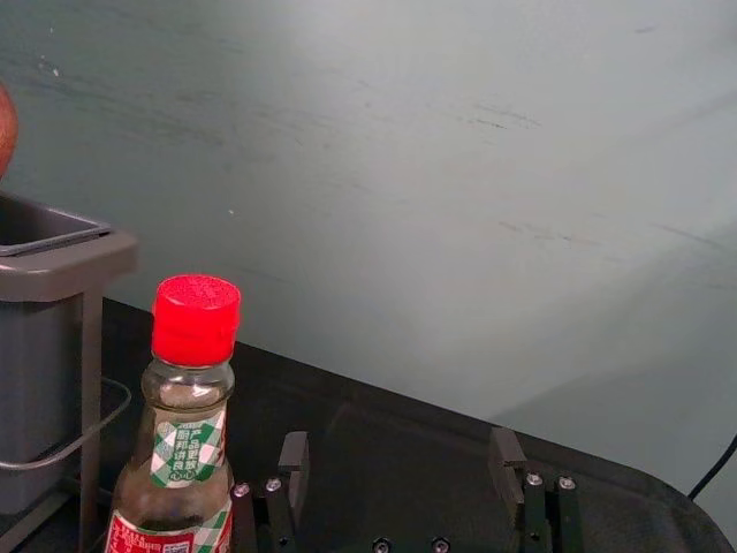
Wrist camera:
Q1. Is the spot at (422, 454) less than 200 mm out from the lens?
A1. nope

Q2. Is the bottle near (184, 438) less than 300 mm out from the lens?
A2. yep

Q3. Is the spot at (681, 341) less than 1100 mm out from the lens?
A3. yep

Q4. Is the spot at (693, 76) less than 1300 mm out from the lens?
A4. yep

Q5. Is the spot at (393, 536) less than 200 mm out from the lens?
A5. nope

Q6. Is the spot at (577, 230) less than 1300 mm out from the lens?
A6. yep

